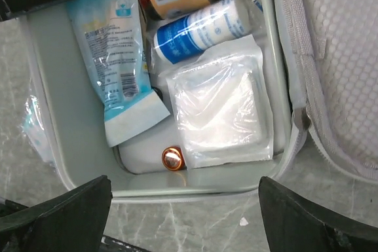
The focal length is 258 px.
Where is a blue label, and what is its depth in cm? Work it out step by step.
Location: (180, 39)
Endpoints: (170, 24), (185, 58)
Size in pixels = √((185 - 170)² + (58 - 24)²) = 37 px
Actual size ≈ 3.1 cm
Depth = focal length · actual size / size in pixels = 258 · 3.1 / 37 = 21.6 cm
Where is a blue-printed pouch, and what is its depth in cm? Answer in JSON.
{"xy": [121, 67], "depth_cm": 25.7}
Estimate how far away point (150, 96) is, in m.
0.26
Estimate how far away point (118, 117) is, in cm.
26.7
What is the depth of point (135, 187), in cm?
23.4
